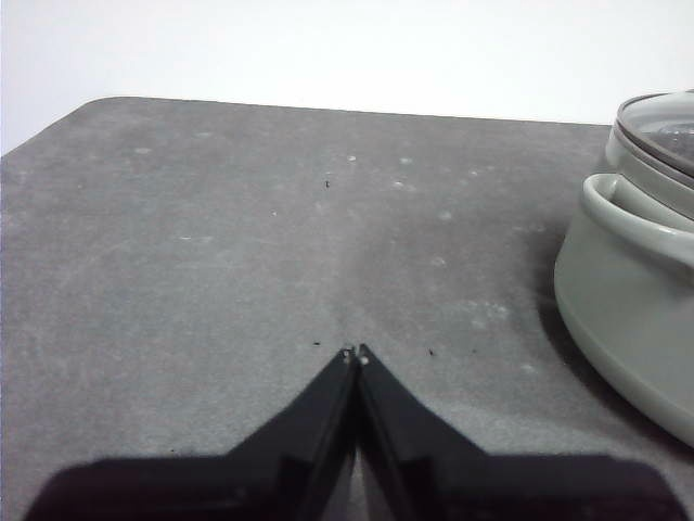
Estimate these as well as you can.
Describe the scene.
A mostly bare grey surface with a few specks and pale marks stands against a white background. A rounded, pale grey-green pot with a clear lid is partly in view at the right edge. The dark jaws of a gripper reach in from the bottom.

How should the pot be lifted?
Keep it level and grip it securely by its handles.

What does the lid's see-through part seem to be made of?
Glass or clear plastic.

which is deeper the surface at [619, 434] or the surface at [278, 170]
The surface at [278, 170].

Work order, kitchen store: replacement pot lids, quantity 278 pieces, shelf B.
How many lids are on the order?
278 pieces

